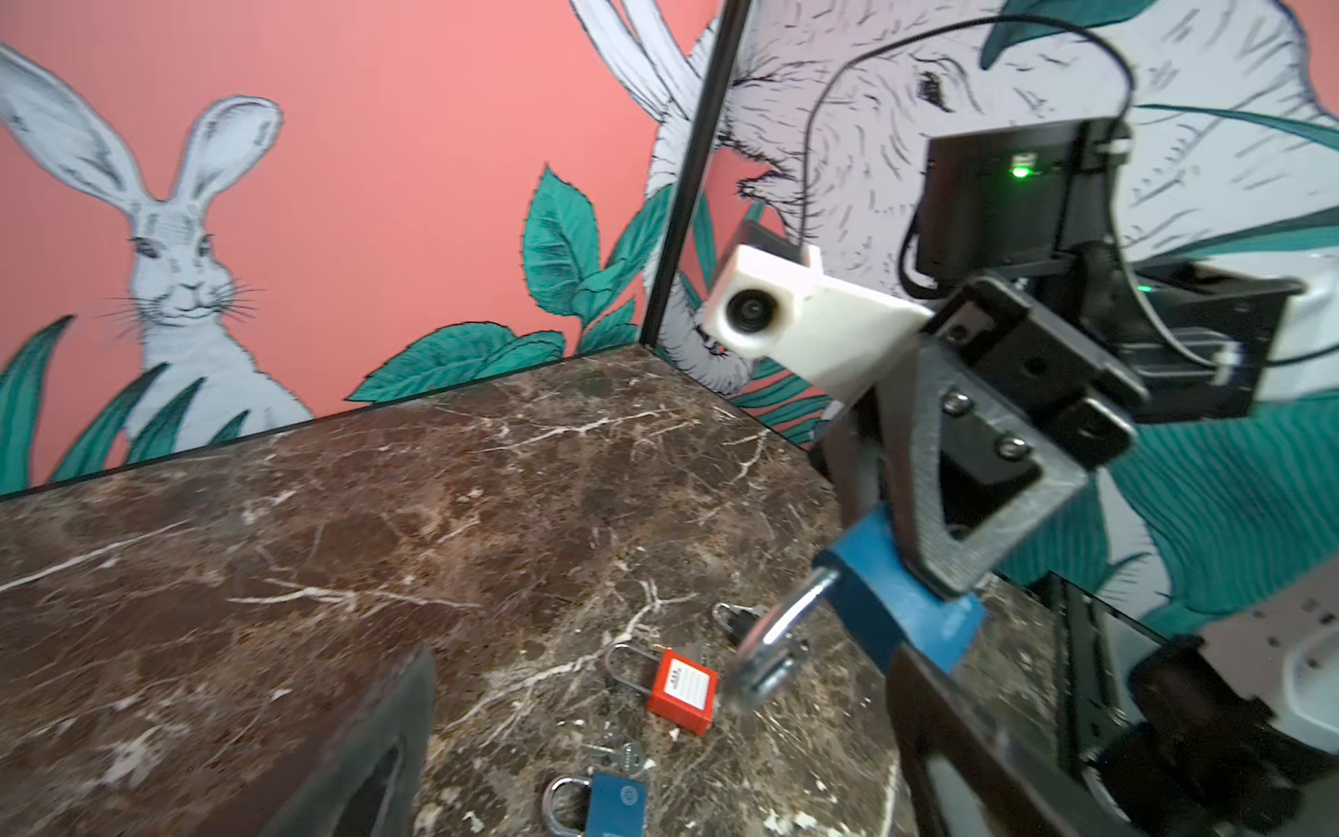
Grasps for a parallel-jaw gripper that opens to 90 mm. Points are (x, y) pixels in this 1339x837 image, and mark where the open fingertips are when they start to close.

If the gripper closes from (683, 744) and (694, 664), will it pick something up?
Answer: Yes

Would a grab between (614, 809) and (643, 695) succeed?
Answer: No

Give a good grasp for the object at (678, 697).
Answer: [[654, 741], [695, 656]]

